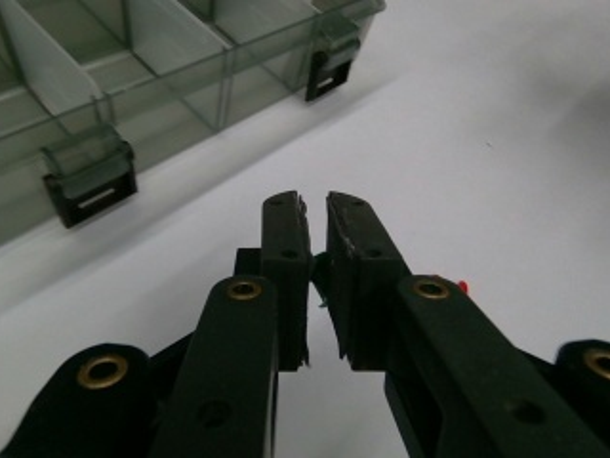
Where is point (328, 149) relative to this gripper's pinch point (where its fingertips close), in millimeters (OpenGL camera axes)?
(6, 37, -75)

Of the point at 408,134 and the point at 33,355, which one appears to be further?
the point at 408,134

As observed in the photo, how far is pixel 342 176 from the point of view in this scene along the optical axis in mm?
180

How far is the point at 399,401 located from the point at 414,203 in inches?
4.72

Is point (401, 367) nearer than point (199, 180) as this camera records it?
Yes

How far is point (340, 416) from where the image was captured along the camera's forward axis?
12.6 cm

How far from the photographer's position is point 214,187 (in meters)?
0.160

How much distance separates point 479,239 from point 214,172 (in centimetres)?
11.5

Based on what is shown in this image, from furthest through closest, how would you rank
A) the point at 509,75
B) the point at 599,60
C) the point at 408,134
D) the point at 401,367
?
the point at 599,60, the point at 509,75, the point at 408,134, the point at 401,367

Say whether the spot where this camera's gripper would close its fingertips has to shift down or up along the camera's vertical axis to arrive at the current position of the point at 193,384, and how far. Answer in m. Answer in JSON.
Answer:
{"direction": "down", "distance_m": 0.017}

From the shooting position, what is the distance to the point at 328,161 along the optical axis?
7.19 inches

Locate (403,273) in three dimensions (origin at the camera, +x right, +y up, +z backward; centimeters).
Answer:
(1.7, -0.8, -7.4)

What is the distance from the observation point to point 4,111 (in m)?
0.153

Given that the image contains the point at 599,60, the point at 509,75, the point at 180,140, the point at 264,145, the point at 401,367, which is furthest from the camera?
the point at 599,60

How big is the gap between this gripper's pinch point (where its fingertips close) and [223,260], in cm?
4.7

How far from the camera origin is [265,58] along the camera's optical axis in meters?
0.156

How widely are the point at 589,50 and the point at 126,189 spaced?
0.337 metres

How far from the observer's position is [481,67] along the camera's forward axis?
0.845ft

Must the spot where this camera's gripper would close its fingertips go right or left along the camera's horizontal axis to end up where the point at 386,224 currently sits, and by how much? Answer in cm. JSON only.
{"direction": "right", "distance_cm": 2.8}

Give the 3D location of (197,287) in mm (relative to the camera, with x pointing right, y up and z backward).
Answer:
(-36, -19, -137)

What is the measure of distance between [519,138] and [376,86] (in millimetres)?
82

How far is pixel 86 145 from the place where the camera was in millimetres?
117

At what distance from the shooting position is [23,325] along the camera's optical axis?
11.7 cm

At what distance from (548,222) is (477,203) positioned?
36mm

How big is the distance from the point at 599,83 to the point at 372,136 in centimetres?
19.3

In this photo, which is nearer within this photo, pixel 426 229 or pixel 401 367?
pixel 401 367

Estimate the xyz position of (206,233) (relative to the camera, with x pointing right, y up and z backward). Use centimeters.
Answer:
(-3.6, -0.2, -14.8)
